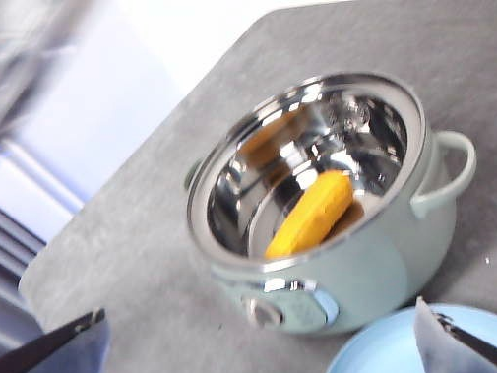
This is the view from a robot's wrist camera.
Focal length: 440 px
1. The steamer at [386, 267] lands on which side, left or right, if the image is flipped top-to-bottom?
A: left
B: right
B
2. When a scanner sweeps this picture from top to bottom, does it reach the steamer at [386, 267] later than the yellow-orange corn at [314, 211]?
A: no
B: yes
B
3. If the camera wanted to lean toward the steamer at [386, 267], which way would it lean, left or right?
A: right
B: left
A
